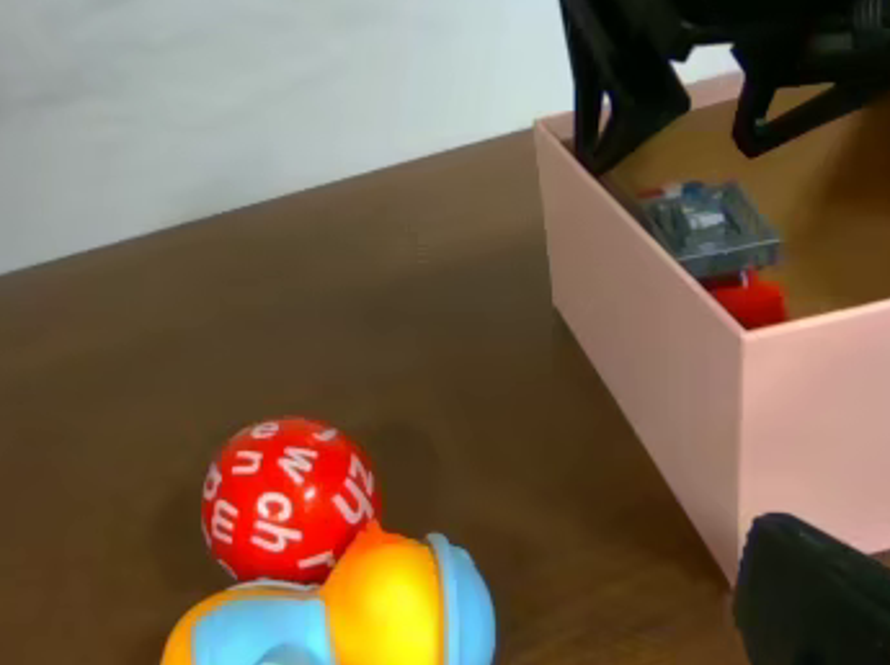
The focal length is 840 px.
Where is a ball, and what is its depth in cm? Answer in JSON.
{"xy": [290, 498], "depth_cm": 28.8}
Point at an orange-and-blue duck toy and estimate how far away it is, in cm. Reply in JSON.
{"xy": [388, 630], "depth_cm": 24.6}
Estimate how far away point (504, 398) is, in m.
0.385
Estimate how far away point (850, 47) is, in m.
0.259
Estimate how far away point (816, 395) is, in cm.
23.1
